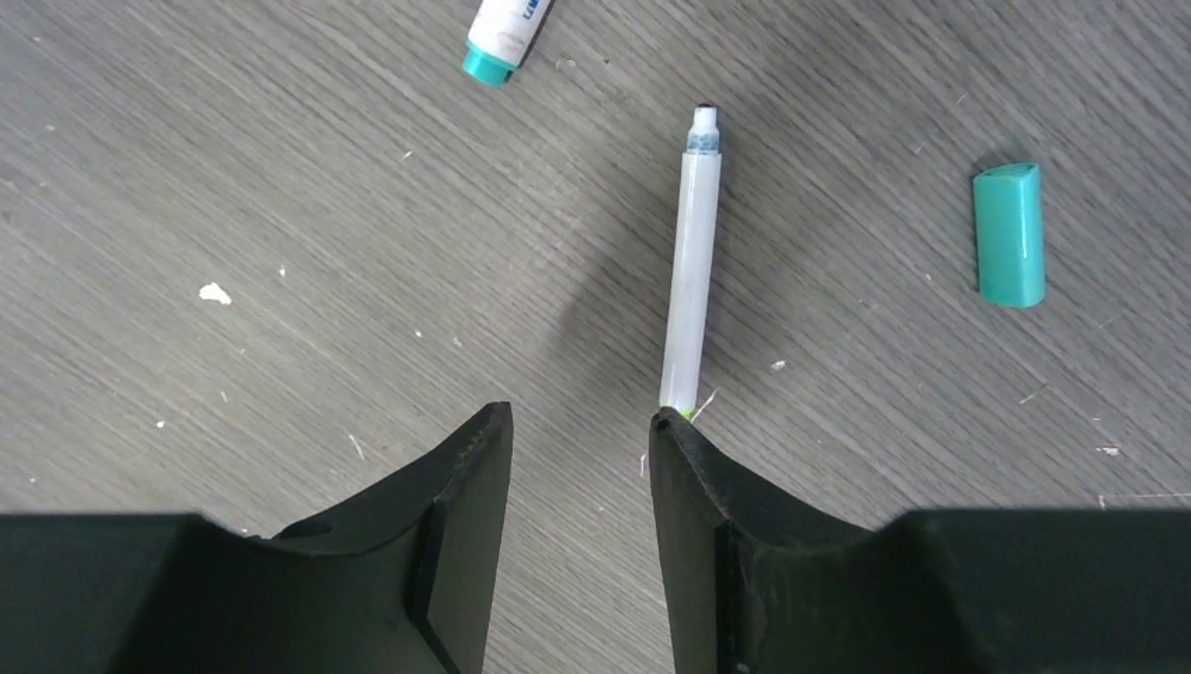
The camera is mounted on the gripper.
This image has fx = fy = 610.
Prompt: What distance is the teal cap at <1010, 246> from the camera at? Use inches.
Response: 5.2 in

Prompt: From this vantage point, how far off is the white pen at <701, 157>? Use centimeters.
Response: 13.9 cm

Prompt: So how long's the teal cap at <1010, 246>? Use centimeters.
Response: 3.1 cm

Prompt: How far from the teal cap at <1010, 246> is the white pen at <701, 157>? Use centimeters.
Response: 7.0 cm

